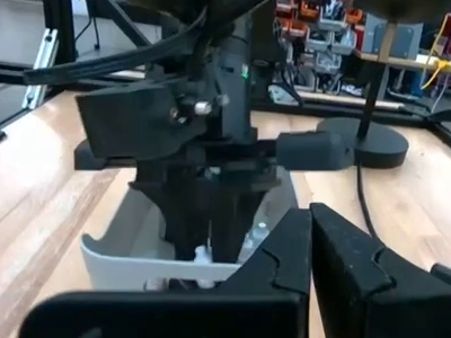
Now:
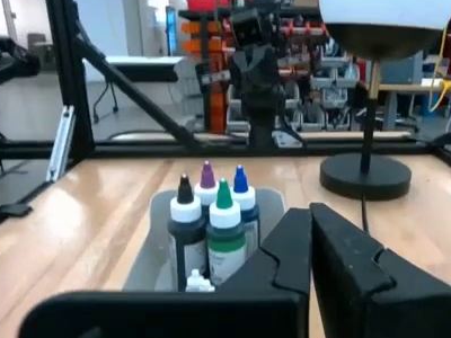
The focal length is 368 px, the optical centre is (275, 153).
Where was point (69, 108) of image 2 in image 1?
[52, 32]
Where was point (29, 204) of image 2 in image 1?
[3, 130]
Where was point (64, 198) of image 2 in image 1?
[42, 128]
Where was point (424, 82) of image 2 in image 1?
[419, 59]
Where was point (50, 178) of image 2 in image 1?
[26, 105]
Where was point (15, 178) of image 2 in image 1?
out of view
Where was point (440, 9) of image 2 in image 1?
out of view
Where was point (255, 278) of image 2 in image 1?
on the gripper
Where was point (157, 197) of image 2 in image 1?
hidden
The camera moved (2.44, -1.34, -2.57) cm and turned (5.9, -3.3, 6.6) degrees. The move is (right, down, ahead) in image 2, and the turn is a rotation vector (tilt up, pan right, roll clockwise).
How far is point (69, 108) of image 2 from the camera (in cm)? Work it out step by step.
Same point in image 1: (52, 32)
Lens distortion: small
Without the rotation = (52, 32) rotated by (-5.9, 3.3, -6.6) degrees = (75, 99)
Shift in y = 99 - 108 = -9 px, too small to triangulate
Estimated depth: about 69.3 cm
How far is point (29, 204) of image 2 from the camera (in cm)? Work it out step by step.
Same point in image 1: (3, 130)
Lens distortion: small
Without the rotation = (3, 130) rotated by (-5.9, 3.3, -6.6) degrees = (35, 197)
Shift in y = 197 - 204 = -7 px, too small to triangulate
Estimated depth: about 54.0 cm
